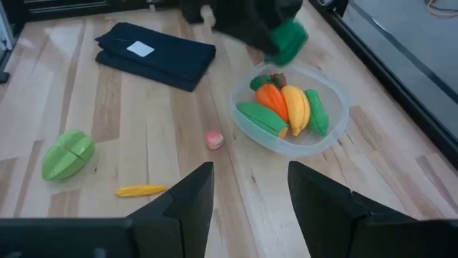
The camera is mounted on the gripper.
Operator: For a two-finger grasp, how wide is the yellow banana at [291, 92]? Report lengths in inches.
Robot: 1.3 inches
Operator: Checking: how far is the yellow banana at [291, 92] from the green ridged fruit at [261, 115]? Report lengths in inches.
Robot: 3.0 inches
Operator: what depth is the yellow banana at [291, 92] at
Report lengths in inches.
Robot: 14.9 inches
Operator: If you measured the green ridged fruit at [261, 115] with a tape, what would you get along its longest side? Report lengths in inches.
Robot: 3.2 inches
